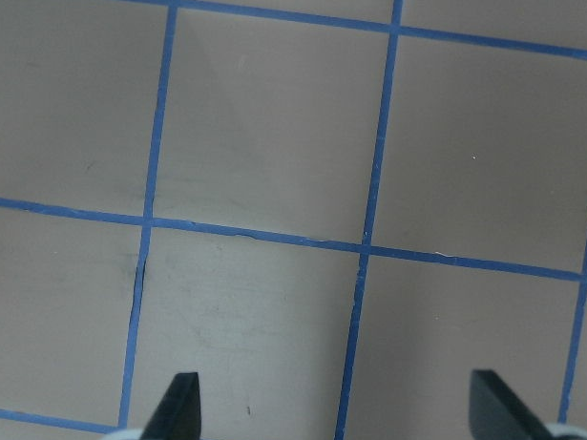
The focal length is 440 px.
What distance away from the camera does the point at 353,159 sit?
0.48 meters

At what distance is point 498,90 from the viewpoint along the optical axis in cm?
47.2

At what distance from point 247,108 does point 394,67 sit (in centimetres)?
16.4

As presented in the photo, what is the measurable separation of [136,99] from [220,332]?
0.889 ft

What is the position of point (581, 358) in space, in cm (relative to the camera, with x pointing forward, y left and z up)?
(47.7, -31.5, -15.2)

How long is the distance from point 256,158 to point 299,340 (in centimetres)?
20.4

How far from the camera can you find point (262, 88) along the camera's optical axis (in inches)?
18.84

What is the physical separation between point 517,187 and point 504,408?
1.341 ft

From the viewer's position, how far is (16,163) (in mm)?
488

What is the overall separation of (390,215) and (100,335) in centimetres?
34.6

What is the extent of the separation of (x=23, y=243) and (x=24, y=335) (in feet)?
0.34

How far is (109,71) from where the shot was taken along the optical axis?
1.583ft

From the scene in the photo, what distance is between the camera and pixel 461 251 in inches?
18.80

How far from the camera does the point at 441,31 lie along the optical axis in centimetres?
47.1

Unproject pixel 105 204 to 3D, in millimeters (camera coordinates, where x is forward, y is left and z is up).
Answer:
(487, 206, 17)

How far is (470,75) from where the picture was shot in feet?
1.55

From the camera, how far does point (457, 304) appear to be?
18.86 inches

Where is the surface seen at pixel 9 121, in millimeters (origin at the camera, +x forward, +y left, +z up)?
(487, 312, 108)
